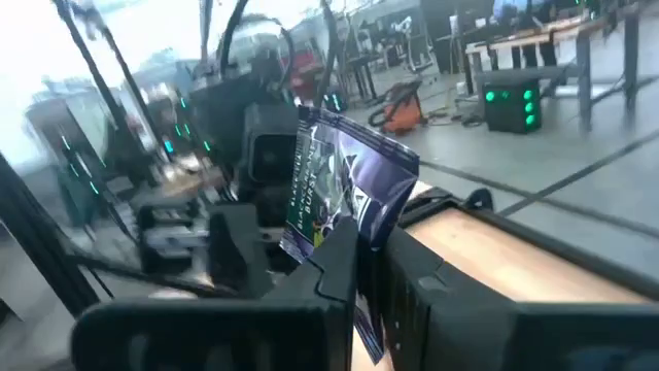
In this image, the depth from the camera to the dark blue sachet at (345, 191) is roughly 10.7 cm.
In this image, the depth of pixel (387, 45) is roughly 479.8 cm.
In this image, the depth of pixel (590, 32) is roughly 304.9 cm.
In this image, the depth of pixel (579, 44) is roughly 311.6 cm.
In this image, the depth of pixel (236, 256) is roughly 20.5 cm.
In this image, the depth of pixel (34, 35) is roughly 283.3 cm.
